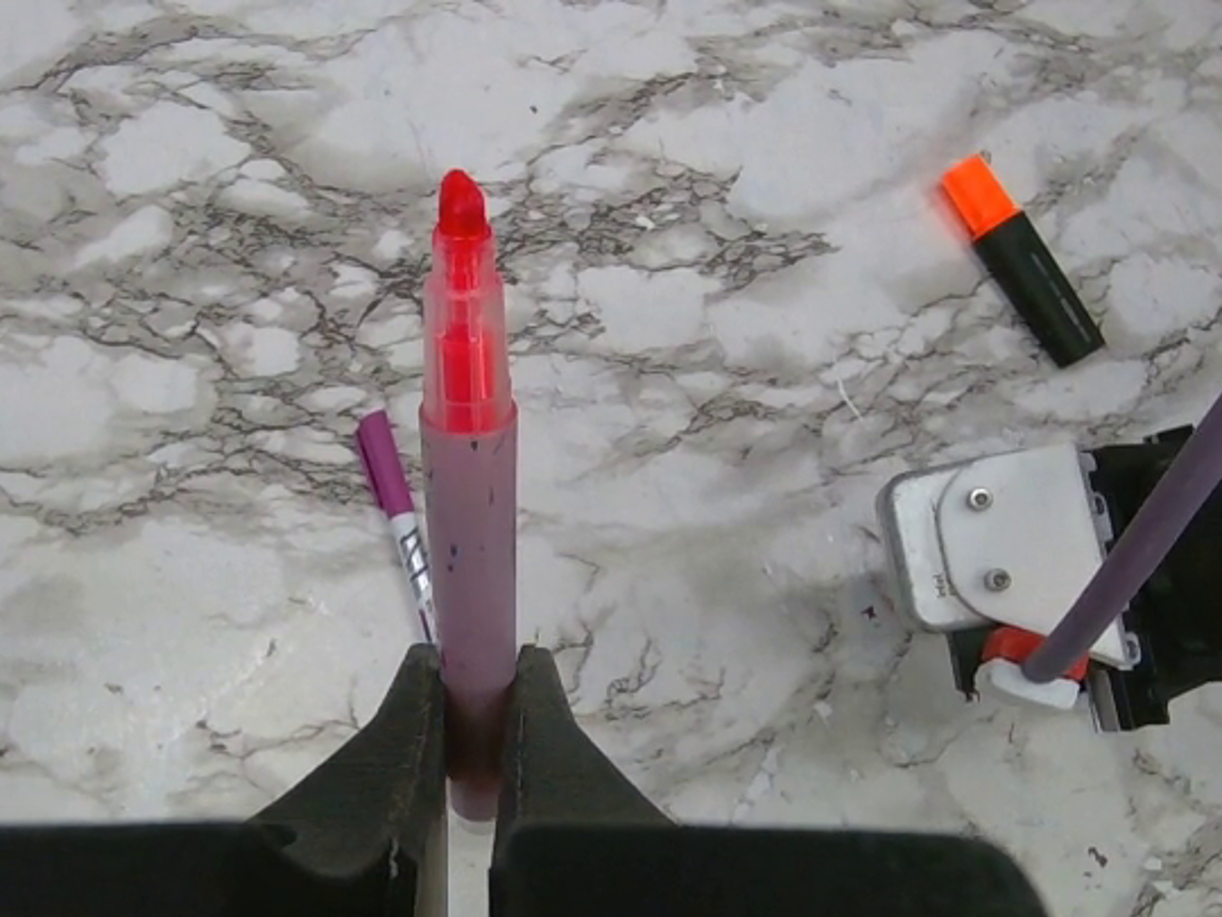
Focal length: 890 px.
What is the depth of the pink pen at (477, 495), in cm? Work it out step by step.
Real span: about 1.0 cm
Opposite edges: (426, 495), (514, 495)
Span in the image = 514 - 426 = 88 px
Depth = focal length * real span / span in the image = 890 * 1.0 / 88 = 10.1 cm
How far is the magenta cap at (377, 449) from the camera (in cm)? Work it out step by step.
Real span: about 4.1 cm
Opposite edges: (367, 414), (397, 514)
Span in the image = sqrt((397 - 367)^2 + (514 - 414)^2) = 104 px
Depth = focal length * real span / span in the image = 890 * 4.1 / 104 = 35.1 cm
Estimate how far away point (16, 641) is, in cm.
31.2
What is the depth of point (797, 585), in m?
0.368
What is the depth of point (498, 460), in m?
0.100
